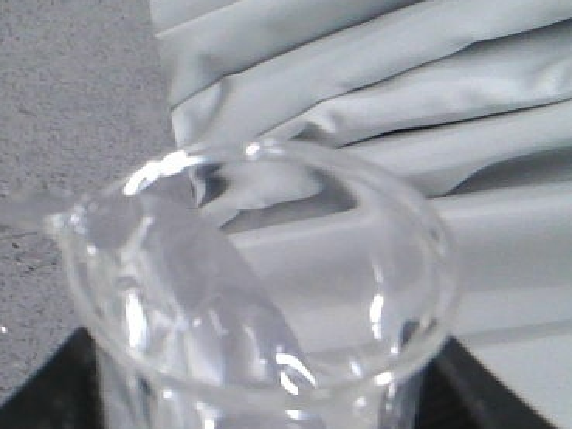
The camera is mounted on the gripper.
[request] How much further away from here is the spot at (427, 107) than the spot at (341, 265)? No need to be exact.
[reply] Approximately 394 millimetres
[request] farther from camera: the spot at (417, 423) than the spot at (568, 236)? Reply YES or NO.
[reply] NO
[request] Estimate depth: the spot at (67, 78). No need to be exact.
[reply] Approximately 501 millimetres
